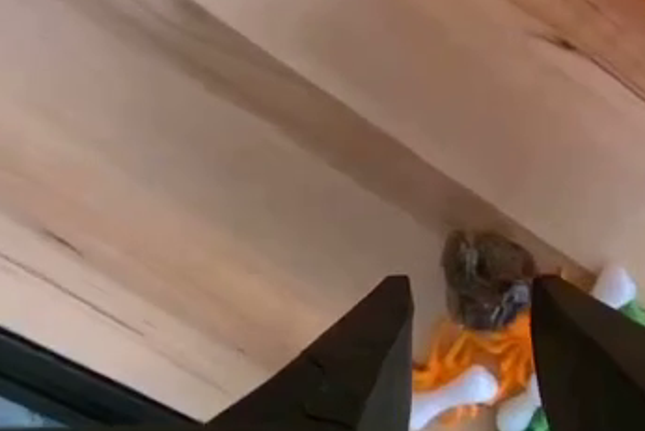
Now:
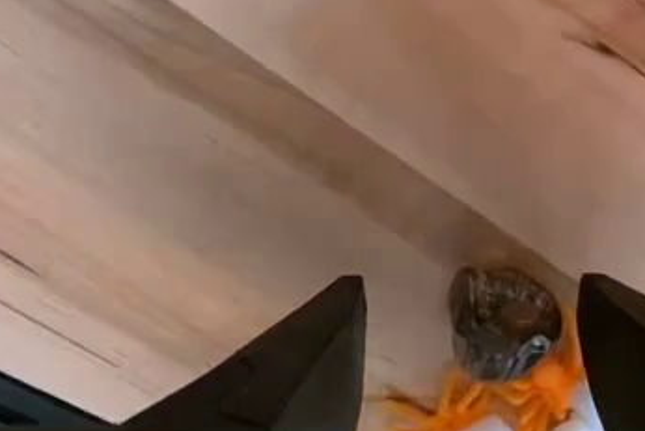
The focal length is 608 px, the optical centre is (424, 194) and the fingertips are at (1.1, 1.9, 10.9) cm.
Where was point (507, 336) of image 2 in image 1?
[493, 287]
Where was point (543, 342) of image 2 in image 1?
[523, 293]
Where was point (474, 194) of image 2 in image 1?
[461, 171]
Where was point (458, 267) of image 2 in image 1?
[448, 233]
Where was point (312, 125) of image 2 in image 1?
[322, 113]
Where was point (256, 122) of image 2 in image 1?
[275, 111]
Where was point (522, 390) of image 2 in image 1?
[501, 340]
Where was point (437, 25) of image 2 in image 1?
[428, 27]
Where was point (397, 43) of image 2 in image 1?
[395, 43]
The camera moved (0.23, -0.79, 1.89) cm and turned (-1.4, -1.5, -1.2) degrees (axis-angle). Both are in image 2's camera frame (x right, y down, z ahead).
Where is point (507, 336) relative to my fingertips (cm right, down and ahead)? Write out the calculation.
Same point in image 1: (493, 287)
Lens distortion: small
With the camera's turn undone = (493, 287) rotated by (1.4, 1.5, 1.2) degrees = (507, 274)
Disparity in y = 274 - 336 = -62 px
Pixels from centre = 274 - 194 = 80 px
Depth = (focal length * move down - pixels from centre * move ahead) / disparity = (608 * (-0.79) - 80 * 1.89) / (-62) = (-480.32 - 151.2) / (-62) = -631.52 / (-62) = 10.2 cm
Right of the camera = (x - centre x) * depth / focal length = (507 - 424) * 10.2 / 608 = 1.4 cm
Down from the camera = (y - centre y) * depth / focal length = (336 - 194) * 10.2 / 608 = 2.4 cm
Offset = (right, down, depth) - fingertips = (1.4, 2.4, 10.2) - (1.1, 1.9, 10.9) = (0.3, 0.5, -0.7) cm
Is that point where the fingertips would close? yes
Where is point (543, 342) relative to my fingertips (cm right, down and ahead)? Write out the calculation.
Same point in image 1: (523, 293)
Lens distortion: small
With the camera's turn undone = (523, 293) rotated by (1.4, 1.5, 1.2) degrees = (537, 280)
Disparity in y = 280 - 342 = -62 px
Pixels from centre = 280 - 194 = 86 px
Depth = (focal length * move down - pixels from centre * move ahead) / disparity = (608 * (-0.79) - 86 * 1.89) / (-62) = (-480.32 - 162.54) / (-62) = -642.86 / (-62) = 10.4 cm
Right of the camera = (x - centre x) * depth / focal length = (543 - 424) * 10.4 / 608 = 2.0 cm
Down from the camera = (y - centre y) * depth / focal length = (342 - 194) * 10.4 / 608 = 2.5 cm
Offset = (right, down, depth) - fingertips = (2.0, 2.5, 10.4) - (1.1, 1.9, 10.9) = (0.9, 0.6, -0.5) cm
Is that point where the fingertips would close? yes
